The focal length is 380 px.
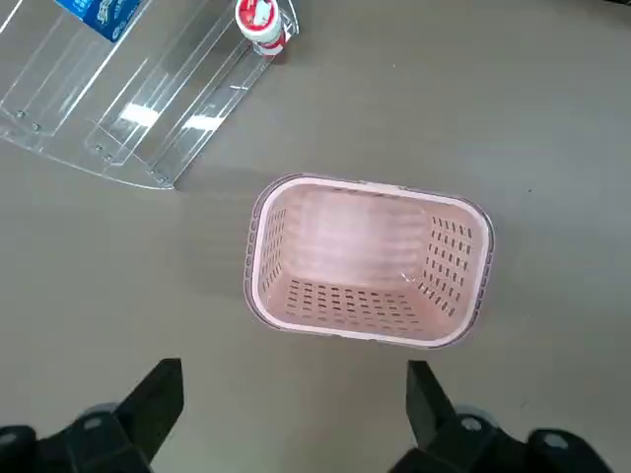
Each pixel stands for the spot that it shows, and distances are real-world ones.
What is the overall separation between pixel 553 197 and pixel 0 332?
0.975 m

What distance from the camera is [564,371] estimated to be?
0.695 metres

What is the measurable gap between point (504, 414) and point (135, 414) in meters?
0.774

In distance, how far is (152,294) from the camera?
2.146ft

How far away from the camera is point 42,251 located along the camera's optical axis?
2.087 ft

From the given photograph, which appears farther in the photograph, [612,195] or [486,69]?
[612,195]

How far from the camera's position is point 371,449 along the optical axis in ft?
2.356

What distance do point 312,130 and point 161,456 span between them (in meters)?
0.657

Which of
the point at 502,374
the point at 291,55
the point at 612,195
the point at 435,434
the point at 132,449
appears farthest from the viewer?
the point at 502,374

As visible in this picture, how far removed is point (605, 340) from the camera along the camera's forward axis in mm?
685

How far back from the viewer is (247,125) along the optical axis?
60.6cm

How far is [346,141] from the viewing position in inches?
24.13

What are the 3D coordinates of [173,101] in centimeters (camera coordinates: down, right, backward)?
(-21.8, -22.4, -59.2)

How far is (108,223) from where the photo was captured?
630 mm

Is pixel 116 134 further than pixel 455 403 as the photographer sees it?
No

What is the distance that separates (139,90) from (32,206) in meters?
0.264

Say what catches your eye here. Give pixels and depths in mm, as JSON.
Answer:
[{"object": "pink basket", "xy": [370, 260], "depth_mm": 644}]

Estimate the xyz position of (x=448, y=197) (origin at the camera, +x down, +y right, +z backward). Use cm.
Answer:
(-5.4, 15.8, -46.0)
